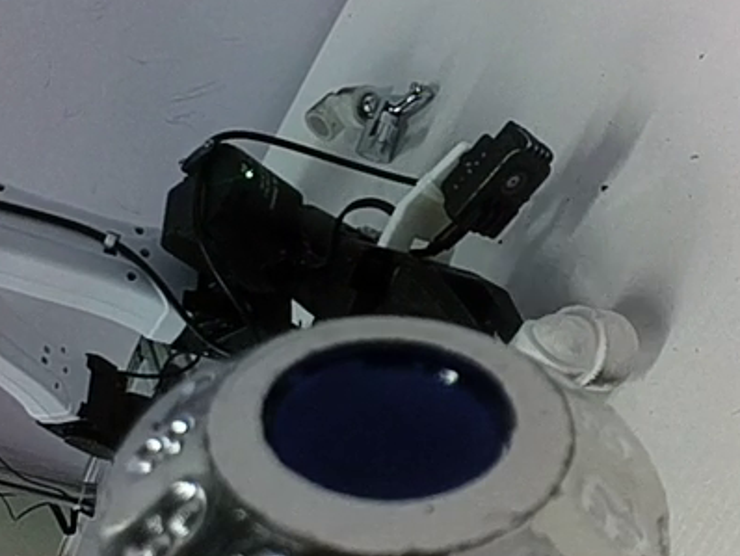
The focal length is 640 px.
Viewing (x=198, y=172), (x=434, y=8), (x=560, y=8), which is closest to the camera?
(x=198, y=172)

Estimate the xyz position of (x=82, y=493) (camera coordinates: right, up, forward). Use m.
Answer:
(-0.401, -0.309, 0.809)

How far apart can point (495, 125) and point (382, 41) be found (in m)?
0.23

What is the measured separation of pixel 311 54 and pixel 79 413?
486 mm

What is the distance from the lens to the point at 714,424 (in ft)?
0.82

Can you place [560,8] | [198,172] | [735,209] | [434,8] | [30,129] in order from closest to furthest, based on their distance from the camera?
[735,209], [198,172], [560,8], [434,8], [30,129]

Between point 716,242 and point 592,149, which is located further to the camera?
point 592,149

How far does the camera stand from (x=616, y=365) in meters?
0.29

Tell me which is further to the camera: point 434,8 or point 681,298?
point 434,8

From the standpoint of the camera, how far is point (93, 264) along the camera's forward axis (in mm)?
351

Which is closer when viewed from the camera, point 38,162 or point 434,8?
point 434,8

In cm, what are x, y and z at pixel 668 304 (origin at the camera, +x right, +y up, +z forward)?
(14.4, -1.4, 28.7)

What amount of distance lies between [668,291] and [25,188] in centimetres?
66.0

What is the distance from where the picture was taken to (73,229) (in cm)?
35.4

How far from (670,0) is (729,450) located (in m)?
0.26

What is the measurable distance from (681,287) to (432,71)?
0.31 meters

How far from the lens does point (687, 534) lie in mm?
242

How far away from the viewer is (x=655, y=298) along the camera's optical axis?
0.965ft

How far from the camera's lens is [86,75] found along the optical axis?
63.6 centimetres

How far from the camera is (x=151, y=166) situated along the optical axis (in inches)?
28.02

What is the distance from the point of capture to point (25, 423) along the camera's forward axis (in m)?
0.77

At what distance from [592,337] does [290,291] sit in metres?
0.16

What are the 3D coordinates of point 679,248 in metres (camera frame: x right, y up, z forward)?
(0.152, 0.013, 0.290)
